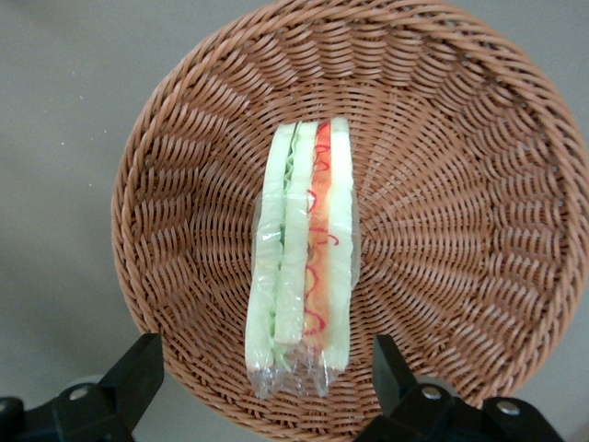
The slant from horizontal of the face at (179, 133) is 63 degrees.
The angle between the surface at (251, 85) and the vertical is 28 degrees.
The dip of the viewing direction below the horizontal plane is 78 degrees.
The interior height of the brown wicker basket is 4.6 centimetres.
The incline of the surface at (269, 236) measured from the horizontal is 38 degrees.
